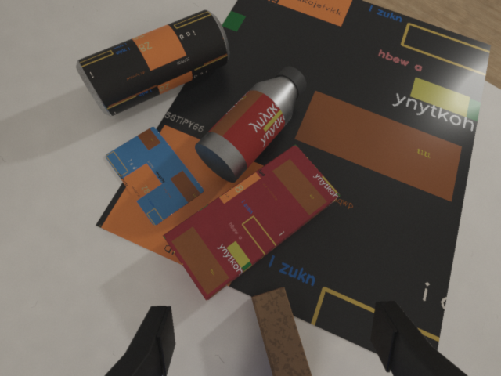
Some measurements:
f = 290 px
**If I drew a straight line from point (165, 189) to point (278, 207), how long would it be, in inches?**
approximately 4.1 in

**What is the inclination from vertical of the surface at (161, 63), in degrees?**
approximately 43°

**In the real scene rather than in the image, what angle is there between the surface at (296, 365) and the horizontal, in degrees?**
approximately 0°

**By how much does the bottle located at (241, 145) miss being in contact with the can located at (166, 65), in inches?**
approximately 1.7 in

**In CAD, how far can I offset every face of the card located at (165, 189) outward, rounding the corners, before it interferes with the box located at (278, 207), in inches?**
approximately 0.7 in

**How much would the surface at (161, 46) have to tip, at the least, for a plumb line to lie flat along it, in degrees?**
approximately 71°

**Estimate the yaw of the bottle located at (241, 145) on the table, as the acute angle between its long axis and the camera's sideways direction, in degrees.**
approximately 52°

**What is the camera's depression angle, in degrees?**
approximately 70°

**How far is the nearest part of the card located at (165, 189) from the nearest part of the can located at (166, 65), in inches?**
approximately 1.0 in

